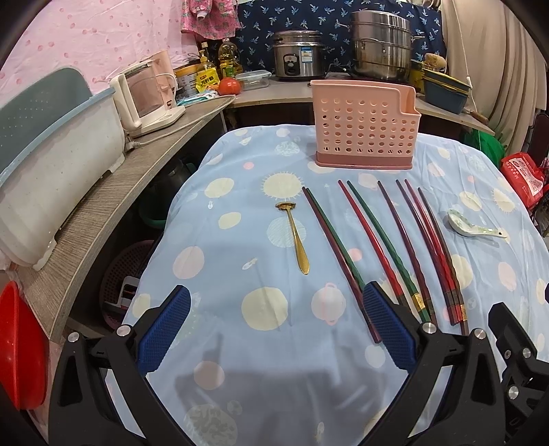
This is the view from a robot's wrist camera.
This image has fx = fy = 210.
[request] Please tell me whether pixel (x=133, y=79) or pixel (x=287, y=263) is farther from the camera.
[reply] pixel (x=133, y=79)
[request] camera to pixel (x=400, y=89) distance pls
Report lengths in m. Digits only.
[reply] 0.270
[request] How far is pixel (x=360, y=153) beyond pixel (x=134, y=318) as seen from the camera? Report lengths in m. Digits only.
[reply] 0.128
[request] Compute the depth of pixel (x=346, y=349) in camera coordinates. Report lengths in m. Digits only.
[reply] 0.158
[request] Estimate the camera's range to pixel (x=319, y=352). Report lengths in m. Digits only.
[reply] 0.161
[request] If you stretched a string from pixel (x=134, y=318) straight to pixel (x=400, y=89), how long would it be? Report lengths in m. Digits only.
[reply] 0.534
